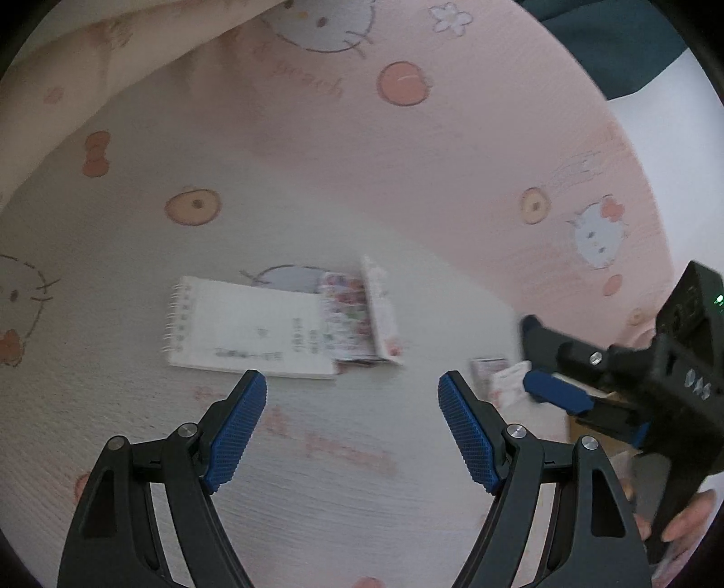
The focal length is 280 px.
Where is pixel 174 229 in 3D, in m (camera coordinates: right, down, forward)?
(-0.173, -0.068, 0.212)

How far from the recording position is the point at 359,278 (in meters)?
0.293

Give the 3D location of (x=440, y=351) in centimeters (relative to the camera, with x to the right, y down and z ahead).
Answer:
(9.0, 5.4, 29.6)

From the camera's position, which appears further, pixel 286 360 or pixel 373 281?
pixel 373 281

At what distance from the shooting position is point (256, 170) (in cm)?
30.5

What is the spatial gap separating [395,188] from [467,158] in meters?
0.111

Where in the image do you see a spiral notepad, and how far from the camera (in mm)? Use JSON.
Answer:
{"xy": [249, 330], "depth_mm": 208}

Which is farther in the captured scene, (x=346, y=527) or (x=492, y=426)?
(x=346, y=527)

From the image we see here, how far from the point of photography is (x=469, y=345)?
0.327m

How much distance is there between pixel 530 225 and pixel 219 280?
440 mm

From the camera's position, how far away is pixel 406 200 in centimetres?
36.0

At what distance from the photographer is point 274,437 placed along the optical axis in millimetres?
176

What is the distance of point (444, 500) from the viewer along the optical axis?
201mm

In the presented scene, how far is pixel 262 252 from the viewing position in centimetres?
25.2

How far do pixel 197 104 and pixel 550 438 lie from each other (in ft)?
2.368

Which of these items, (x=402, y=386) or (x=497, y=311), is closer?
(x=402, y=386)

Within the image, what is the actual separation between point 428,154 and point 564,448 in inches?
14.15

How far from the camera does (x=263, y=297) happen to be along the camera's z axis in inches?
9.00
